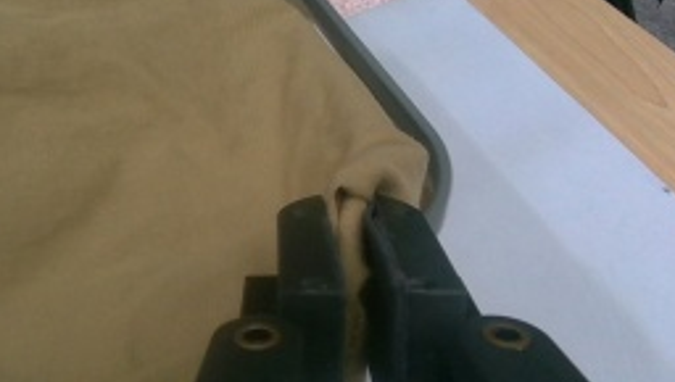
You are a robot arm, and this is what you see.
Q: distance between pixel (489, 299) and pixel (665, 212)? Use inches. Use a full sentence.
Pixel (489, 299) and pixel (665, 212) are 4 in apart.

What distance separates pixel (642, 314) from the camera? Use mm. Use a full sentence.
The distance between the lens and pixel (642, 314) is 260 mm.

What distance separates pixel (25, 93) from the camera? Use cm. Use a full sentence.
Looking through the camera, pixel (25, 93) is about 18 cm away.

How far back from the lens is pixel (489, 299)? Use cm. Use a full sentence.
The range from the camera to pixel (489, 299) is 26 cm.

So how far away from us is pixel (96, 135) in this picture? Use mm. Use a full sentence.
Measured from the camera, pixel (96, 135) is 182 mm away.

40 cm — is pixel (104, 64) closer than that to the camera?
yes

